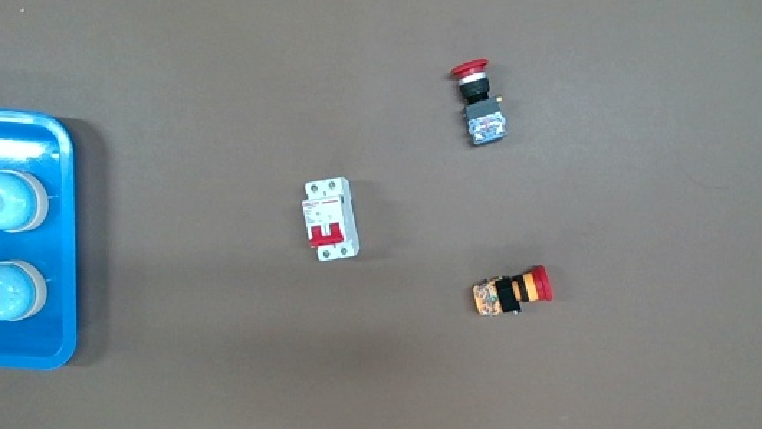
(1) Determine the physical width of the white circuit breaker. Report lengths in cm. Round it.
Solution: 5 cm
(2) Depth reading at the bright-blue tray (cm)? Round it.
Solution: 57 cm
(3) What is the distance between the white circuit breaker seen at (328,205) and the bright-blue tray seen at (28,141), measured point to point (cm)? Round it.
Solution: 34 cm
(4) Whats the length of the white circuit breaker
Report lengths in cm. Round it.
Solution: 8 cm
